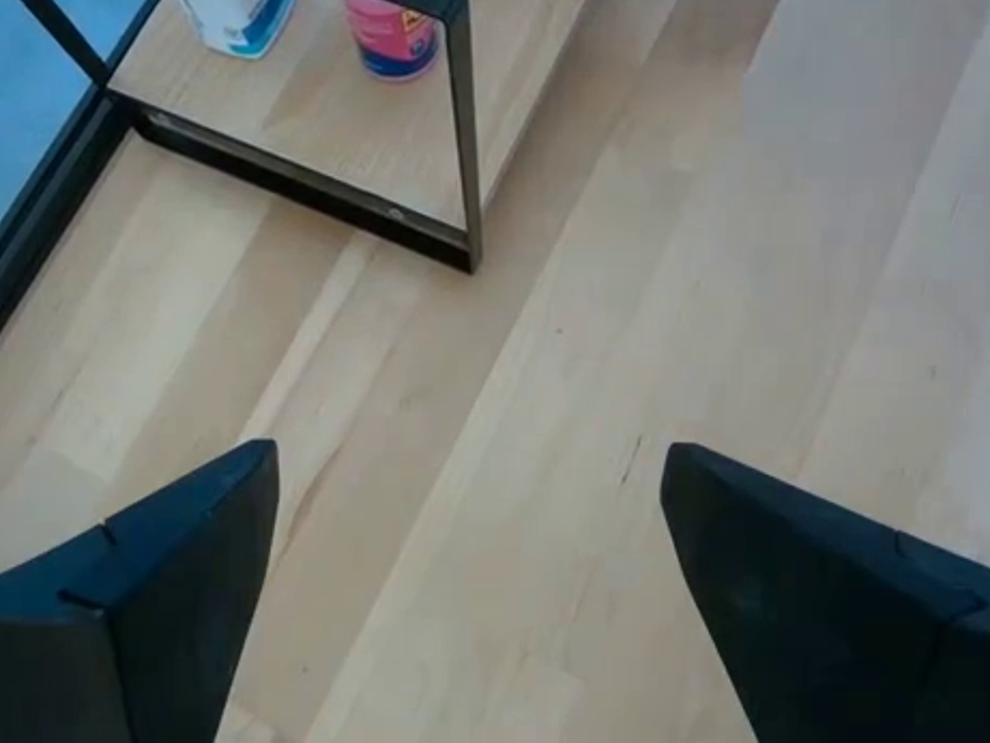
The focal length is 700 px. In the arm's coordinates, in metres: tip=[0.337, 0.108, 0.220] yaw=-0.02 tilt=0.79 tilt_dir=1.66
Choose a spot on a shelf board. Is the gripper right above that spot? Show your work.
Shelf board: at (364, 127)
Going straight down, the gripper lands at: (484, 610)
Offset right in the picture ≈ -0.044 m
Offset up in the picture ≈ 0.202 m
Picture right, in the arm's axes = (cos(yaw), sin(yaw)) = (cos(-0.02), sin(-0.02)) = (1.000, -0.020)
Picture up, in the arm's axes = (-sin(yaw), cos(yaw)) = (0.020, 1.000)
Move = offset right * picture right + offset up * picture up = -0.044 * (1.000, -0.020) + 0.202 * (0.020, 1.000) = (-0.040, 0.203) m
New position = tip + move = (0.337, 0.108) + (-0.040, 0.203) = (0.297, 0.311) m
Length of the move = sqrt((-0.040)^2 + 0.203^2) = 0.207 m
Lined up (within 0.02 m)? 0.207 >= 0.02, so no
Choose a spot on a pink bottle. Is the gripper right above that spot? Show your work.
Pink bottle: at (391, 31)
Going straight down, the gripper lands at: (484, 610)
Offset right in the picture ≈ -0.026 m
Offset up in the picture ≈ 0.212 m
Picture right, in the arm's axes = (cos(yaw), sin(yaw)) = (cos(-0.02), sin(-0.02)) = (1.000, -0.020)
Picture up, in the arm's axes = (-sin(yaw), cos(yaw)) = (0.020, 1.000)
Move = offset right * picture right + offset up * picture up = -0.026 * (1.000, -0.020) + 0.212 * (0.020, 1.000) = (-0.022, 0.213) m
New position = tip + move = (0.337, 0.108) + (-0.022, 0.213) = (0.315, 0.321) m
Length of the move = sqrt((-0.022)^2 + 0.213^2) = 0.214 m
Lined up (within 0.02 m)? 0.214 >= 0.02, so no
